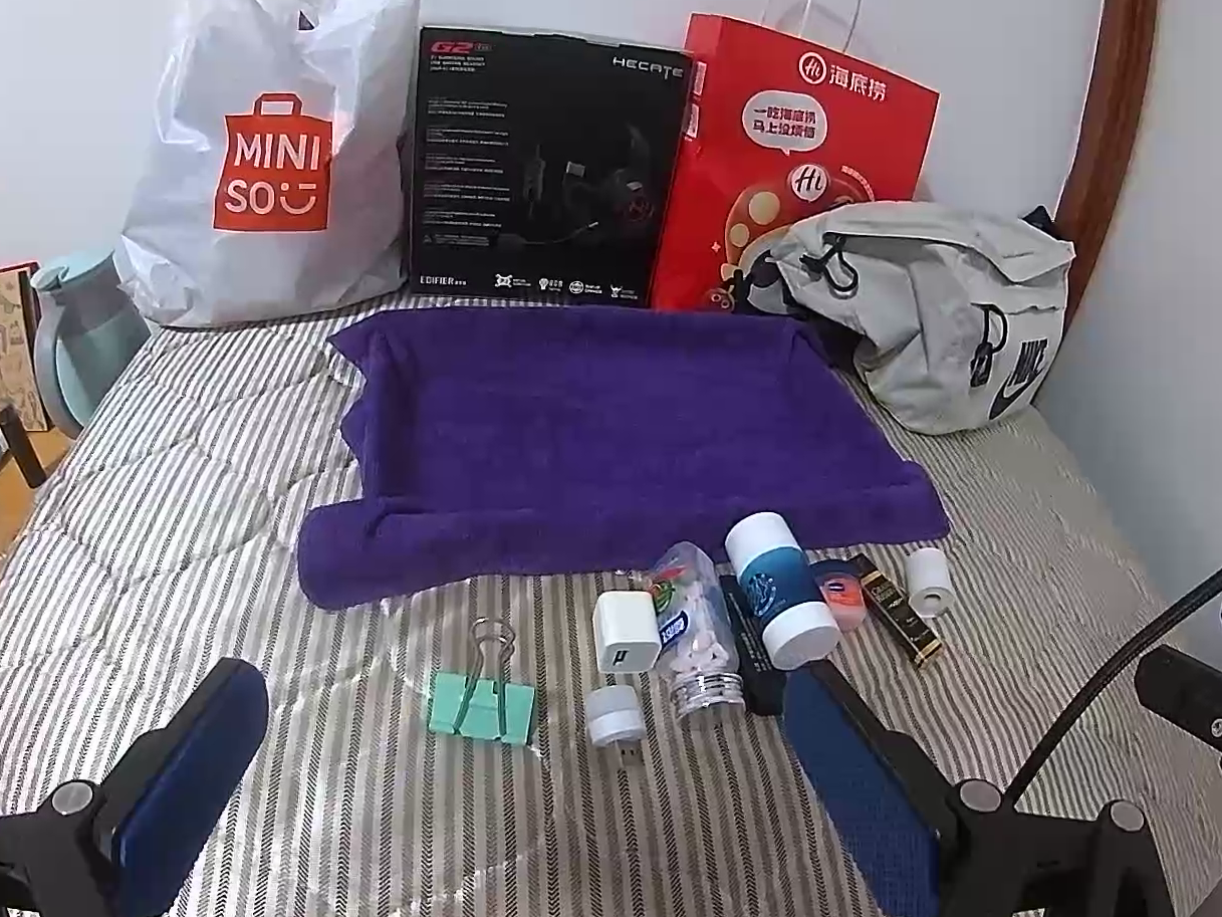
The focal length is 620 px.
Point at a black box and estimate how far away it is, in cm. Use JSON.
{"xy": [545, 141], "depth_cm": 42.5}
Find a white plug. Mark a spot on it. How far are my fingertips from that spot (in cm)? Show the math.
Where the fingertips would meet: at (526, 647), depth ≈ 13.1 cm
White plug: at (624, 617), depth ≈ 26.7 cm
Ahead = object depth - fingertip depth = 26.7 - 13.1 = 13.6 cm
Right of the fingertips ≈ 4.3 cm
Down from the fingertips ≈ 2.3 cm
Straight-line distance = √(ahead² + right² + down²) = √(13.6² + 4.3² + 2.3²) = 14.4 cm
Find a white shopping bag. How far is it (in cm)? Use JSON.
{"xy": [266, 205], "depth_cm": 37.7}
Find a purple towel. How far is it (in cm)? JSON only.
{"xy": [517, 440], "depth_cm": 37.7}
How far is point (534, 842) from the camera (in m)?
0.211
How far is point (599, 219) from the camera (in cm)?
47.3
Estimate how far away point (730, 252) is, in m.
0.470
